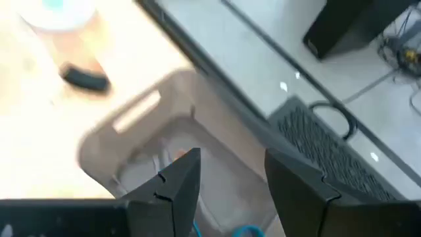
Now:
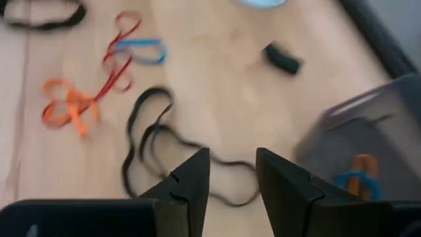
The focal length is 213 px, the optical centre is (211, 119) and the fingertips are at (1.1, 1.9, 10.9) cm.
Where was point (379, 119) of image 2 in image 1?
[192, 112]
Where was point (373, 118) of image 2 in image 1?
[187, 112]
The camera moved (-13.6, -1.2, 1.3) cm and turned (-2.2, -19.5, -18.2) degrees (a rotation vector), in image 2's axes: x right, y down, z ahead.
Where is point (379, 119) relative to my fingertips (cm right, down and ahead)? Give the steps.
Match in image 1: (192, 112)
Lens distortion: small
With the camera's turn undone = (192, 112) rotated by (2.2, 19.5, 18.2) degrees = (269, 110)
Shift in x = 269 - 379 = -110 px
Pixels from centre = 269 - 211 = 58 px
Depth = (focal length * move right - pixels from centre * move ahead) / shift = (213 * (-13.6) - 58 * 1.3) / (-110) = (-2896.8 - 75.4) / (-110) = -2972.2 / (-110) = 27.0 cm
Right of the camera ≈ 21.5 cm
Down from the camera ≈ 0.0 cm
Offset = (right, down, depth) - fingertips = (21.5, 0.0, 27.0) - (1.1, 1.9, 10.9) = (20.4, -1.9, 16.1) cm
Would closing now pinch that exact spot? no
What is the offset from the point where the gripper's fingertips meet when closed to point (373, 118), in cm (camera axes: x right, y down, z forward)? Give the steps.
Match in image 1: (187, 112)
Lens distortion: small
With the camera's turn undone = (187, 112) rotated by (2.2, 19.5, 18.2) degrees = (264, 108)
Shift in x = 264 - 373 = -109 px
Pixels from centre = 264 - 211 = 53 px
Depth = (focal length * move right - pixels from centre * move ahead) / shift = (213 * (-13.6) - 53 * 1.3) / (-109) = (-2896.8 - 68.9) / (-109) = -2965.7 / (-109) = 27.2 cm
Right of the camera ≈ 20.9 cm
Down from the camera ≈ -0.2 cm
Offset = (right, down, depth) - fingertips = (20.9, -0.2, 27.2) - (1.1, 1.9, 10.9) = (19.8, -2.1, 16.3) cm
Would closing now pinch that exact spot? no
